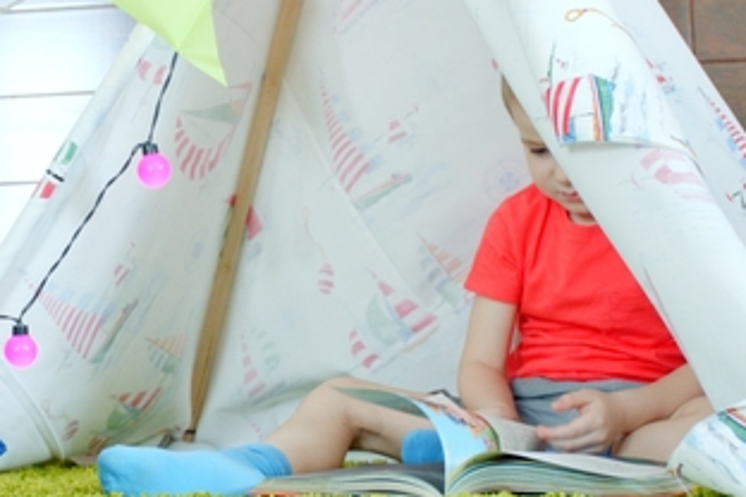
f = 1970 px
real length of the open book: 0.35 metres.
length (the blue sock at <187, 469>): 0.17 metres.
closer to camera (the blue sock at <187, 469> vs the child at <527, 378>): The blue sock.
